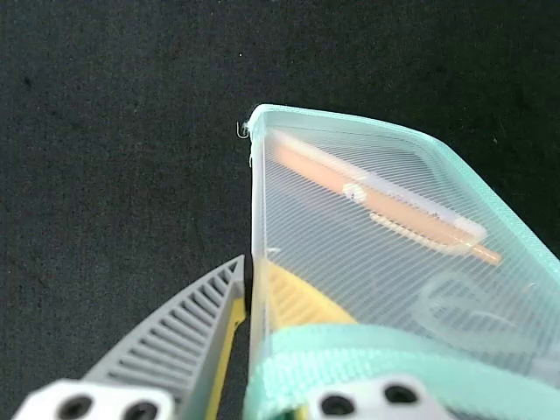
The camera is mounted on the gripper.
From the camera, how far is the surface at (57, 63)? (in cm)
The surface at (57, 63) sits about 24.5 cm away.

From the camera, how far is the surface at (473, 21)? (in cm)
The surface at (473, 21) sits about 24.4 cm away.

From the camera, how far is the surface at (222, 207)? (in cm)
The surface at (222, 207) sits about 25.5 cm away.

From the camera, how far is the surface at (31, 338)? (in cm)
The surface at (31, 338) sits about 26.3 cm away.

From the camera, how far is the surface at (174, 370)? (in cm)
The surface at (174, 370) sits about 8.6 cm away.

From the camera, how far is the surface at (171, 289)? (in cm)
The surface at (171, 289) sits about 26.0 cm away.

